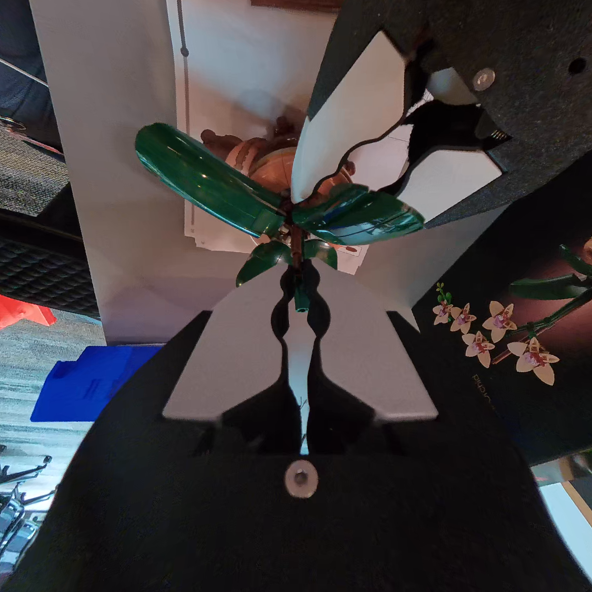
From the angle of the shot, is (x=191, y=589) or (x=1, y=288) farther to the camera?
(x=1, y=288)

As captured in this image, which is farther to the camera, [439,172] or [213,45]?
[213,45]

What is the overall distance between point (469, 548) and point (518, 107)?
117 mm

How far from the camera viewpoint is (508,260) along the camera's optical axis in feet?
0.799

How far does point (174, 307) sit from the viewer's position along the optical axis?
351mm

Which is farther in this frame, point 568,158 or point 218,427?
point 568,158

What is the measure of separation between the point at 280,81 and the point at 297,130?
0.107 ft

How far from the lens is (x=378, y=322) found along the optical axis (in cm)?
8.9

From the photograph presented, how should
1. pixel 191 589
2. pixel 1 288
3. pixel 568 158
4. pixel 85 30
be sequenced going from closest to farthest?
pixel 191 589 < pixel 568 158 < pixel 85 30 < pixel 1 288

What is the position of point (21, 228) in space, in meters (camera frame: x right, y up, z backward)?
(-0.320, 0.079, -0.332)

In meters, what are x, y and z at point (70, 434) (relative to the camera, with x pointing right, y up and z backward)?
(-1.892, -1.158, -2.441)

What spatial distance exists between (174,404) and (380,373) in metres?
0.051

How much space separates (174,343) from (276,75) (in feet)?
0.637

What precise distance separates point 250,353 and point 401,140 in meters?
0.217

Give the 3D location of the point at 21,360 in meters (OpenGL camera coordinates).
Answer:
(-1.579, -0.371, -1.666)

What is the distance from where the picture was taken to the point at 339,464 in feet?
0.171

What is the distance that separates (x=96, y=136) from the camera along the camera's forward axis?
0.212 metres

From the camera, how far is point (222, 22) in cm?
16.6

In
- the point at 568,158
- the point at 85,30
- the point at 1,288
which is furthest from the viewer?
the point at 1,288

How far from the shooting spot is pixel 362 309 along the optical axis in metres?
0.095

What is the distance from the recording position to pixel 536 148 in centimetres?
9.5

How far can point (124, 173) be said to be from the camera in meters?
0.232

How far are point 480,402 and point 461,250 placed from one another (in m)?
0.276
